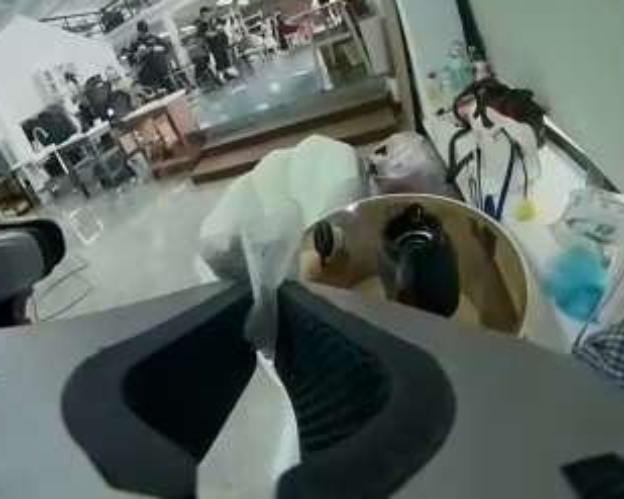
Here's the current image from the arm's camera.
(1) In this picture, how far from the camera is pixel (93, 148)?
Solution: 2.84 m
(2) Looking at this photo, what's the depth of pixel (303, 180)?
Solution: 1.33 m
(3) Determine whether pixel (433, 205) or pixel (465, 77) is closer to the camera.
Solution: pixel (433, 205)
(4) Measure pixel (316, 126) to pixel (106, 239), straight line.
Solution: 2.02 m
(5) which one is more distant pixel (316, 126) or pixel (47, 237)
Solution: pixel (316, 126)
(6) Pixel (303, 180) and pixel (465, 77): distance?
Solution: 0.85 m
